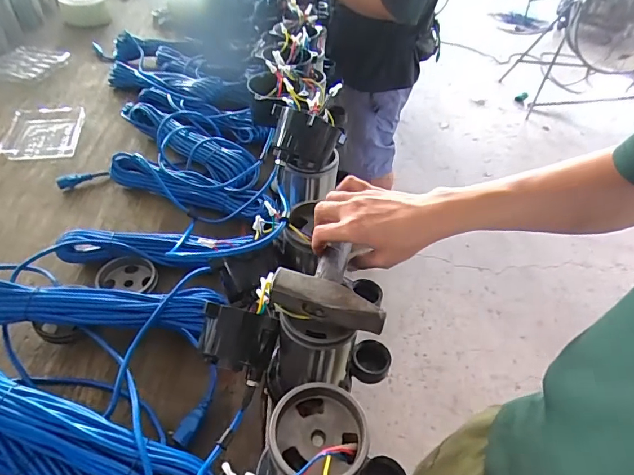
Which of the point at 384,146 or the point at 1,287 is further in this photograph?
the point at 384,146

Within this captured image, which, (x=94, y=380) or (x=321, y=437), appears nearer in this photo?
(x=321, y=437)

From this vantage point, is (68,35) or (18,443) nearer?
(18,443)

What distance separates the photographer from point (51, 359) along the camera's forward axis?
610mm

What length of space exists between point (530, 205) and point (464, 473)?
0.320 metres

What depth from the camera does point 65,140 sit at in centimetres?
98.6

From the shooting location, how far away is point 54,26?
1.541m

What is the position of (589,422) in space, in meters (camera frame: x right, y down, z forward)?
(0.203, 0.138, 0.313)

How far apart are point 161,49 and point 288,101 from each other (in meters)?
0.777

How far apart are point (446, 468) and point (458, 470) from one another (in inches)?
1.45

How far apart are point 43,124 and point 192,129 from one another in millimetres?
378

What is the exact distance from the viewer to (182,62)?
1244mm

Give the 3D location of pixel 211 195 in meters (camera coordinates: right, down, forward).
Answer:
(-0.208, -0.083, 0.827)

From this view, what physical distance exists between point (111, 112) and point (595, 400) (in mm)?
1170

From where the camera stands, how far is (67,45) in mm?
1537

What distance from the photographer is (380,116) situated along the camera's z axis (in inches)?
59.10

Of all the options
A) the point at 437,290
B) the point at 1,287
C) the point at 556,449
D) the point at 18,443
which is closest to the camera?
the point at 556,449

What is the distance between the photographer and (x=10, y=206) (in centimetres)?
82.6

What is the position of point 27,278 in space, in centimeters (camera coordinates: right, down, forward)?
(-47.3, 6.7, 68.8)

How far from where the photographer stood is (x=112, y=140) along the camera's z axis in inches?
38.66

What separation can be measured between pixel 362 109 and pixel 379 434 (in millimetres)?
1067

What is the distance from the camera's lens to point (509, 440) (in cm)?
42.7

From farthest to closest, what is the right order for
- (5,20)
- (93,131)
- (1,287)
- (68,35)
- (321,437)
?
(68,35) → (5,20) → (93,131) → (1,287) → (321,437)
